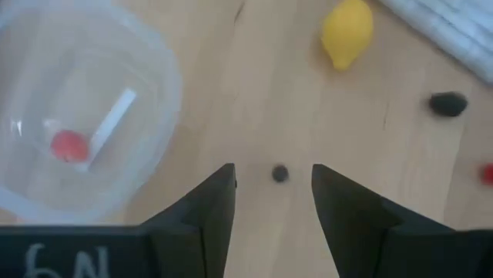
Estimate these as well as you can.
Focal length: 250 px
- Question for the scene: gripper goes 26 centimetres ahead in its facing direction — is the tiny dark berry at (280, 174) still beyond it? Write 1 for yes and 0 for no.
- 0
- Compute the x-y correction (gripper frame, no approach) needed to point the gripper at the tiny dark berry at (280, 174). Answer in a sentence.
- The in-plane displacement from the gripper axis to the tiny dark berry at (280, 174) amounts to 2.1 centimetres right and 5.5 centimetres down.
